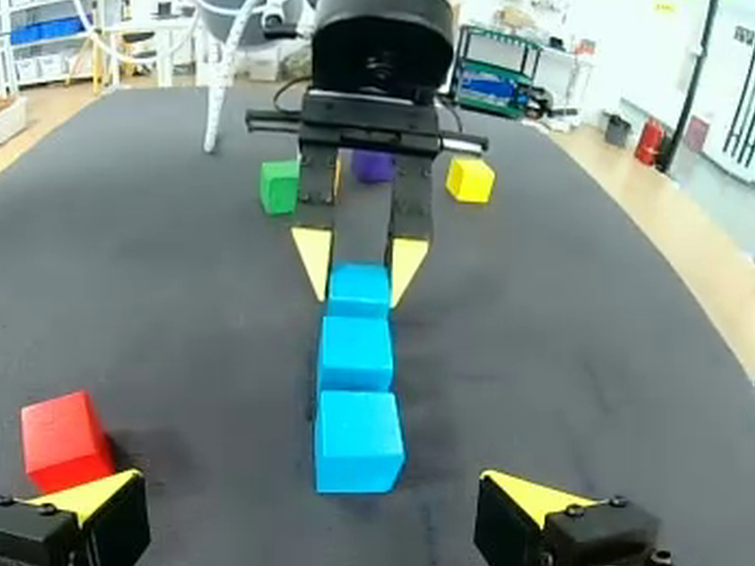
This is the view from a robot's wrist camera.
If both were identical tools, which would look smaller to this wrist camera, the blue cube at (361,452) or the yellow cube at (471,176)? the yellow cube
Which direction, left or right, should a viewer glance to move from the red cube at (61,432) over to the yellow cube at (471,176) in this picture? right
If you crop this photo from the top edge downward, is the blue cube at (361,452) the last of the two to be cut away, compared with the yellow cube at (471,176)? yes
After mirroring the image left-to-right, is the red cube at (61,432) on the left or right side? right
If a loop walks image rows from top to bottom, which of the red cube at (61,432) or the yellow cube at (471,176) does it hit last? the red cube
Is the green cube at (278,172)'s center x pixel coordinate less than the yellow cube at (471,176)'s? yes
